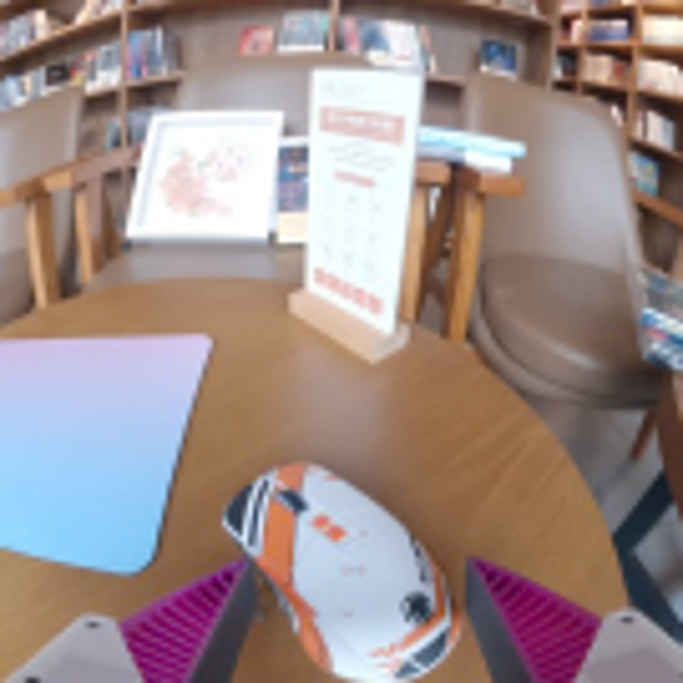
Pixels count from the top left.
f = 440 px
The distance from the camera to pixel (498, 215) is 34.1 inches.
For pixel (12, 361) versus pixel (245, 265), the deeper object is pixel (245, 265).
The image puts pixel (295, 88) at a depth of 33.0 inches.
Of the two, pixel (493, 295) and pixel (215, 174), the one nearest the camera is pixel (493, 295).
Pixel (321, 275) is at a depth of 14.7 inches.
